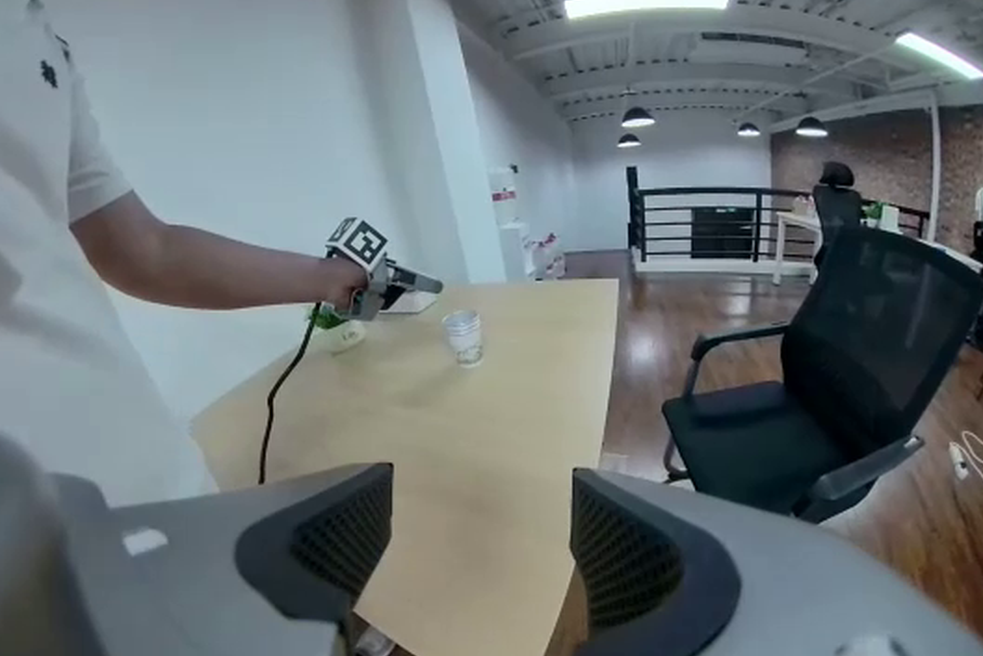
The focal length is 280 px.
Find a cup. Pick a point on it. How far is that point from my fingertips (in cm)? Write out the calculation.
Where the fingertips would meet: pixel (463, 465), depth ≈ 10.7 cm
Cup: pixel (467, 339), depth ≈ 53.5 cm
Ahead = object depth - fingertip depth = 53.5 - 10.7 = 42.8 cm
Right of the fingertips ≈ -1.9 cm
Down from the fingertips ≈ -4.1 cm
Straight-line distance = √(ahead² + right² + down²) = √(42.8² + (-1.9)² + (-4.1)²) = 43.0 cm
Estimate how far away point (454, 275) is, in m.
1.45
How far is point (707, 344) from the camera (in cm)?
66.5
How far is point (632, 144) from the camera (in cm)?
421.5
